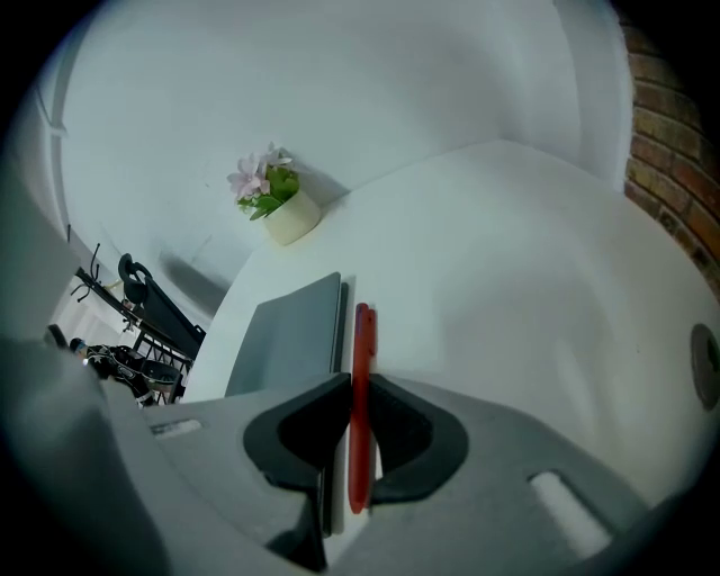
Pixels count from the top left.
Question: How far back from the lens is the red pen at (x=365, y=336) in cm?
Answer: ~13.1cm

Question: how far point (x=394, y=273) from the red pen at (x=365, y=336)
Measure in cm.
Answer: ~6.7cm

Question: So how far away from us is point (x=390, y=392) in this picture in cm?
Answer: ~7.7cm

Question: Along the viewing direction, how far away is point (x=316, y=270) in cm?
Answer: ~23.3cm

